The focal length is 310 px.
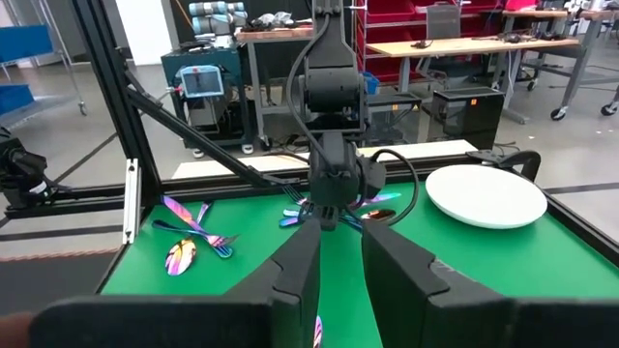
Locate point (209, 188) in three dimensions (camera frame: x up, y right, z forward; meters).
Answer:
(-0.028, -0.207, 0.631)

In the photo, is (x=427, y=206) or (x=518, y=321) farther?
(x=427, y=206)

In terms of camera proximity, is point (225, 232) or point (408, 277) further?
point (225, 232)

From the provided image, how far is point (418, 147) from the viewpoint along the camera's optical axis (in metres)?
0.77

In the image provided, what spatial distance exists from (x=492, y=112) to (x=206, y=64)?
2184 mm

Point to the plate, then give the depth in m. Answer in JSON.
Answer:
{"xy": [487, 196], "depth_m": 0.567}

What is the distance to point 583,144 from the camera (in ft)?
8.37

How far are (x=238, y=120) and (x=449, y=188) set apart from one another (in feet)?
8.45

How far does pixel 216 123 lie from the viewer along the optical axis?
273.8cm

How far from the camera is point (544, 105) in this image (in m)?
3.37

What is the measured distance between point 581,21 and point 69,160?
4898 mm

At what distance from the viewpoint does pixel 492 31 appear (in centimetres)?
365.5

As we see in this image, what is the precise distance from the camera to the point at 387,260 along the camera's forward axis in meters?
0.08

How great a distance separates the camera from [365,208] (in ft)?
1.88

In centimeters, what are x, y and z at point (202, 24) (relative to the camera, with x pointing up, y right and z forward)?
(114.0, -82.8, 235.0)

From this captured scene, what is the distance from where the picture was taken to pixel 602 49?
396.8 cm

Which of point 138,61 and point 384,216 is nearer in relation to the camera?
point 384,216

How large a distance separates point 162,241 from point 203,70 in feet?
6.90
